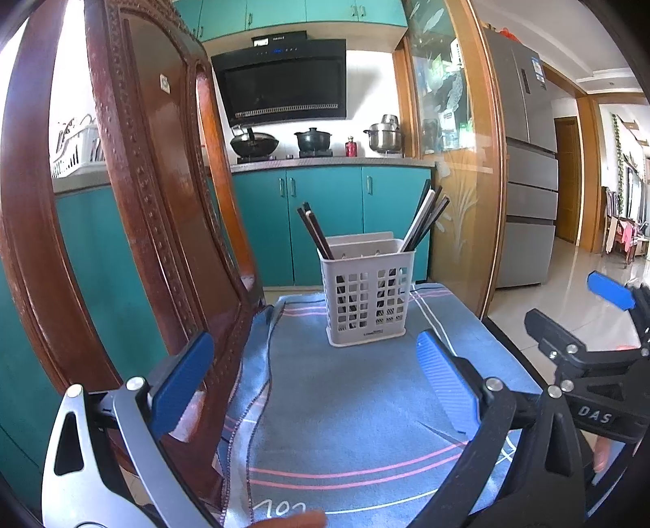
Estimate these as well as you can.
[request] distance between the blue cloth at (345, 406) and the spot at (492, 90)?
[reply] Just about 1075 millimeters.
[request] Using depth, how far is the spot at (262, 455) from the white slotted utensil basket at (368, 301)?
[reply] That's roughly 265 millimeters.
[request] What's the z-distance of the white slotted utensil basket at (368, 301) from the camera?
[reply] Maybe 376 millimeters.
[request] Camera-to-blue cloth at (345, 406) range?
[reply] It's roughly 274 millimeters from the lens.
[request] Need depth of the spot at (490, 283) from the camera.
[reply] It's about 837 millimeters away.
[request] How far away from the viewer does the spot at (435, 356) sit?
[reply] Approximately 90 millimeters.
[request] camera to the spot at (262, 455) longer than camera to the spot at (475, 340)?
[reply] No
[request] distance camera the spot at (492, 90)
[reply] That's 584 millimeters.
